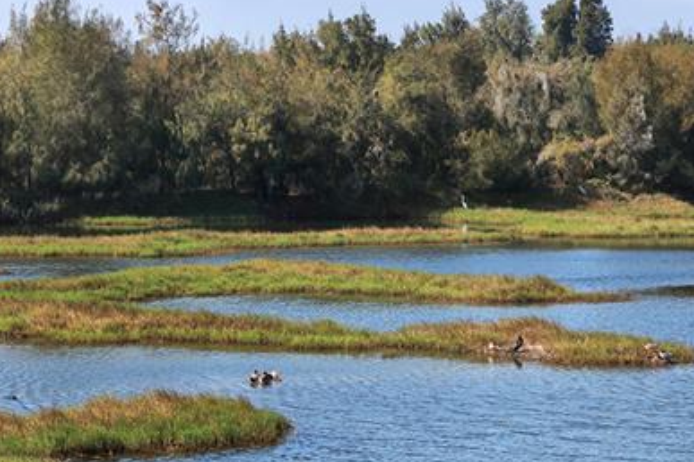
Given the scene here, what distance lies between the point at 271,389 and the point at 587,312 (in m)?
26.0

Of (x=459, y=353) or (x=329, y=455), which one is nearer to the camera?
(x=329, y=455)

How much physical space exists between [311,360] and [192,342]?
6.55 m

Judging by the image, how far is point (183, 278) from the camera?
79.4 meters

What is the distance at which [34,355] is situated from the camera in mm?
54034

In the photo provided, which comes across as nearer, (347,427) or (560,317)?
(347,427)

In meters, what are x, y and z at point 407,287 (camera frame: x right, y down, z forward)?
(3.04, 2.84, 77.41)

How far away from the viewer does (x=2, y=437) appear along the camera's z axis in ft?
115

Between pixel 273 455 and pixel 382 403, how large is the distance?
8.29 meters

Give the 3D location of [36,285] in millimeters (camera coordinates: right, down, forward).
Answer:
(-15184, 2653, 74365)

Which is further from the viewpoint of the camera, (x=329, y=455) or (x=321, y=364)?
(x=321, y=364)

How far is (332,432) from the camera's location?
39.5 metres

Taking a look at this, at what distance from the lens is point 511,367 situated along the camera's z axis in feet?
171

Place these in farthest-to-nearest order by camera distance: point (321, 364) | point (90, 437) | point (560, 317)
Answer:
point (560, 317) → point (321, 364) → point (90, 437)

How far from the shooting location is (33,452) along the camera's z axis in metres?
34.3

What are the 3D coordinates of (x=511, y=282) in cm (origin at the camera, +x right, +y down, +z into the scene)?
(815, 256, 7725)

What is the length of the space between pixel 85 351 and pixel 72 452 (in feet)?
66.4

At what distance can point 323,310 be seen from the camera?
230 ft

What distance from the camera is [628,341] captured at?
5485cm

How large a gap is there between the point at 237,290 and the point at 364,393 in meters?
31.8

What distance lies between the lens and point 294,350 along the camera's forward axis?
57.0 metres

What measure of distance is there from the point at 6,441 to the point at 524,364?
23.1 metres

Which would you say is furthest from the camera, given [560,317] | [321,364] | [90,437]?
[560,317]
